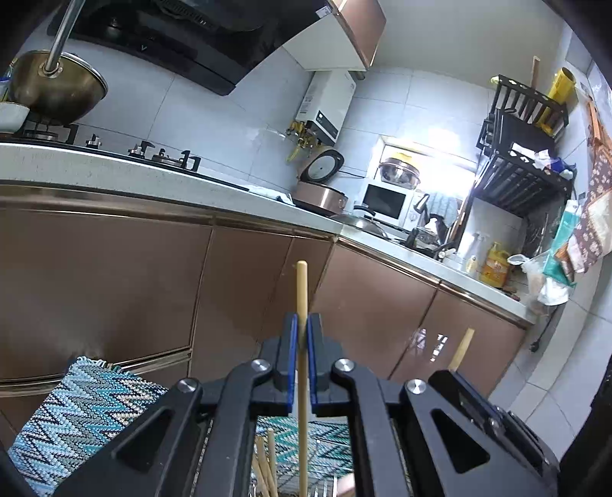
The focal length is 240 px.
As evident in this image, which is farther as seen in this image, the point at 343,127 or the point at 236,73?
the point at 343,127

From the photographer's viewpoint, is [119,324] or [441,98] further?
[441,98]

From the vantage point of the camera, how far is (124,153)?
0.611 metres

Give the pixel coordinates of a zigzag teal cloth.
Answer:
(76, 413)

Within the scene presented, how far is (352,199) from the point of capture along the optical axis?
1.489 m

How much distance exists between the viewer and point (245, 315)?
64.6 cm

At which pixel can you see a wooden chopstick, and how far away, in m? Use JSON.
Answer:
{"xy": [301, 291], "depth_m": 0.122}

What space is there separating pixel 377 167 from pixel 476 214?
72.0 cm

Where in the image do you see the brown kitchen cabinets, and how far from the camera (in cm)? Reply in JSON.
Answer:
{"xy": [114, 275], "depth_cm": 29.0}

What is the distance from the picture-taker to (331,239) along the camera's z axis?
92.6cm

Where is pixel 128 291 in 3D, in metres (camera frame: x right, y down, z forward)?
(-0.302, 0.059, 0.321)

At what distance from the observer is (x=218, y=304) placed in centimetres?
53.4

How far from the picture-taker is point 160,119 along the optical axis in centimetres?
66.2

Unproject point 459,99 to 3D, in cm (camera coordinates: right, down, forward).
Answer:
(109.5, -110.3, 108.9)

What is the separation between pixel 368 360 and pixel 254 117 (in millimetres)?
1261

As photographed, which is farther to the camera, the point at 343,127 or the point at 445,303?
the point at 343,127

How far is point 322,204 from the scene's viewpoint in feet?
4.279

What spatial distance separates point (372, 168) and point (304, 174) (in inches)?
18.34

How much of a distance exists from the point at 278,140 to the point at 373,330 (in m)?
1.106

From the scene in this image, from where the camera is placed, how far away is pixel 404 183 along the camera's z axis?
1.323 metres
